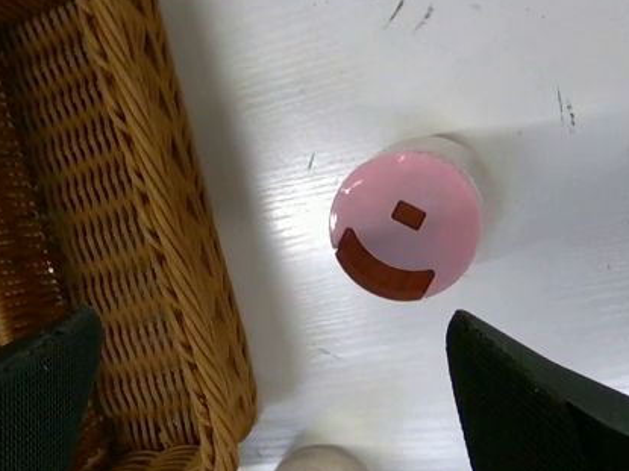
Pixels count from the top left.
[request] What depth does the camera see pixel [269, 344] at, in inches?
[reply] 12.4 in from the camera.
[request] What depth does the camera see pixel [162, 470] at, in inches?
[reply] 11.7 in from the camera.
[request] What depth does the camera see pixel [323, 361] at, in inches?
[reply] 12.1 in from the camera.
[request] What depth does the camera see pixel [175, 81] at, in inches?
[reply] 12.0 in from the camera.
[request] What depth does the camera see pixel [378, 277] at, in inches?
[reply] 7.3 in from the camera.
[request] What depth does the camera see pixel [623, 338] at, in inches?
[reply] 10.6 in from the camera.
